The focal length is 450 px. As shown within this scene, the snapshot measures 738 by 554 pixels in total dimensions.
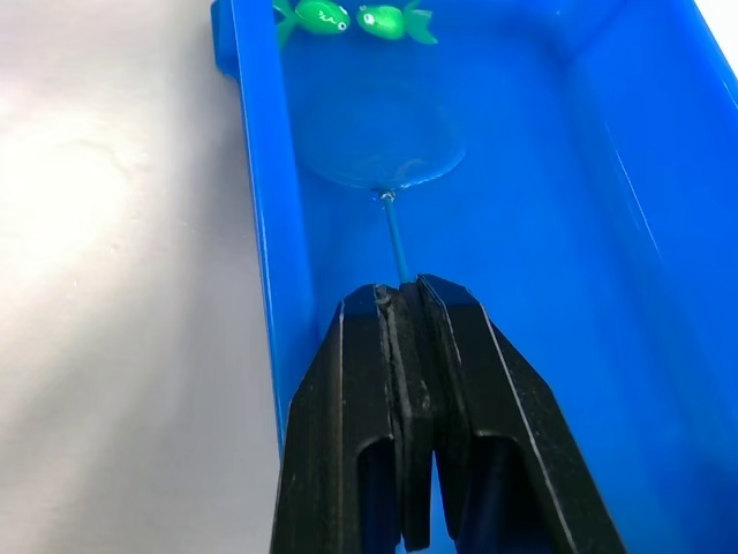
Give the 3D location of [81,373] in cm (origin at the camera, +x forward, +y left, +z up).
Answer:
(15.2, 9.7, -3.4)

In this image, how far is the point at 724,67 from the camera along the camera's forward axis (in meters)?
0.172

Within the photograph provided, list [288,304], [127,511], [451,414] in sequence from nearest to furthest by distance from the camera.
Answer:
[451,414] → [288,304] → [127,511]

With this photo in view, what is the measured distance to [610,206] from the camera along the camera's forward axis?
210 mm

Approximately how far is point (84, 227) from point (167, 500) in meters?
0.105

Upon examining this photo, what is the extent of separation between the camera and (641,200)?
0.665 feet

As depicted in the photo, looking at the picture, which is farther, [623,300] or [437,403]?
[623,300]

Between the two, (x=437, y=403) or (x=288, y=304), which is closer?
(x=437, y=403)

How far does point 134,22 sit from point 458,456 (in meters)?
0.249

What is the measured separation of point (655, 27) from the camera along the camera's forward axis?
0.630 feet

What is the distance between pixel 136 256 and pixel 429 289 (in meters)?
0.136

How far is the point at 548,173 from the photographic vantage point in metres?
0.208

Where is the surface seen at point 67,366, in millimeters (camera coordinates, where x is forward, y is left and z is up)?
(152, 102, -32)

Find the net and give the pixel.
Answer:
(386, 151)

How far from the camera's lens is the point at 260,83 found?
117 millimetres

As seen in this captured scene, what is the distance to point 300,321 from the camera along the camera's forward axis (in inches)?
3.63

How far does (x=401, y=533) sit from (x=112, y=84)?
8.62 inches

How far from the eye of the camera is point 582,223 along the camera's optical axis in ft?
0.667
